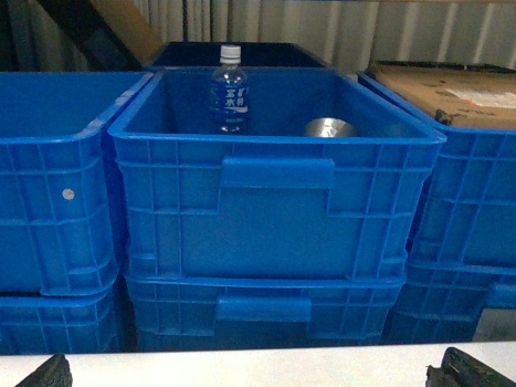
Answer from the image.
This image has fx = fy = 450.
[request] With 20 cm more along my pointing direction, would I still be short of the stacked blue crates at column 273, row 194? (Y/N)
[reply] Y.
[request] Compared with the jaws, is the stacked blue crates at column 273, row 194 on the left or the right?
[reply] Right, judging by the image.
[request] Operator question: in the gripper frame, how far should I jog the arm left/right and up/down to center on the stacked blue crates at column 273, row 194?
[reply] Go 4.8 cm right and 9.5 cm down.
